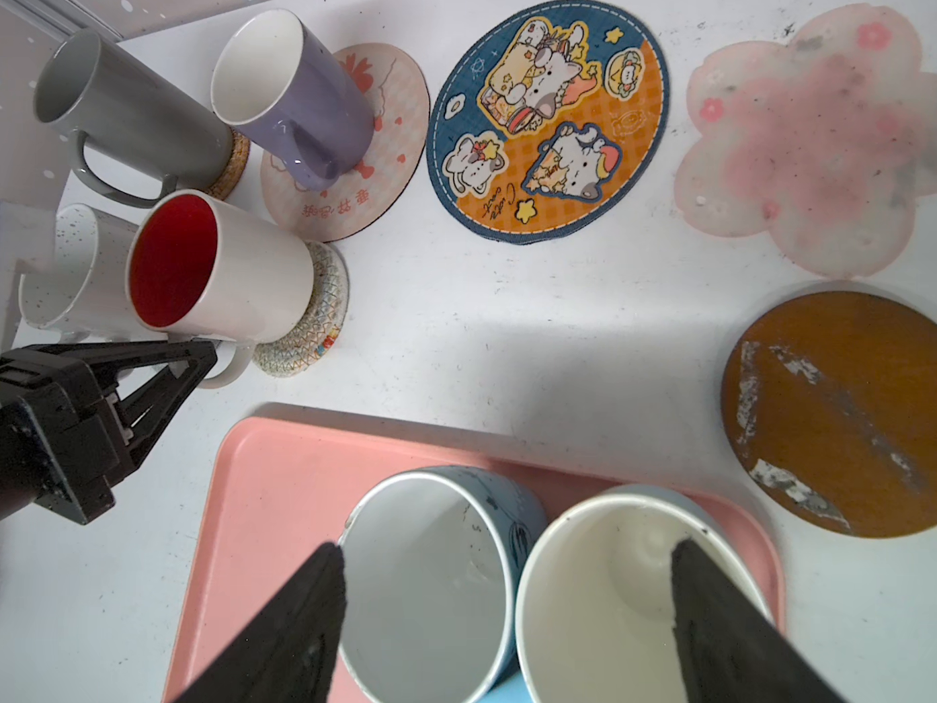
Splitting the image down the middle and listing items per half, on which half's list, left or right, does the brown disc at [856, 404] not appear?
(A) left
(B) right
A
Which side of the image, right or left, is nearer to the brown disc?
(A) right
(B) left
A
A card covers exactly one half of the image, left or right. Which half must it be if the pink flower coaster at [839, 133] is showing?
(A) right
(B) left
B
